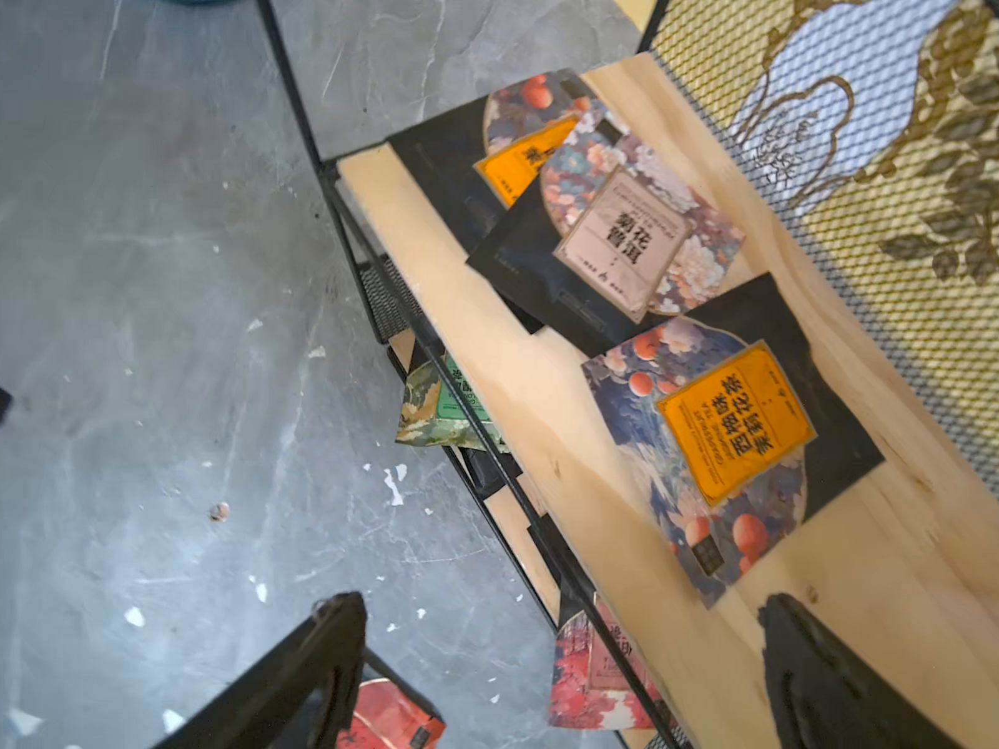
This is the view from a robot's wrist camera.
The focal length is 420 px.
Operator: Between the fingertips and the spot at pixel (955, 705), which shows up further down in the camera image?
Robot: the spot at pixel (955, 705)
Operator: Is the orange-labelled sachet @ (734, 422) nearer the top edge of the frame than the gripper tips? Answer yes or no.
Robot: yes
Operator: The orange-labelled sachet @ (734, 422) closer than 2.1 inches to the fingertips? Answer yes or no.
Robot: no
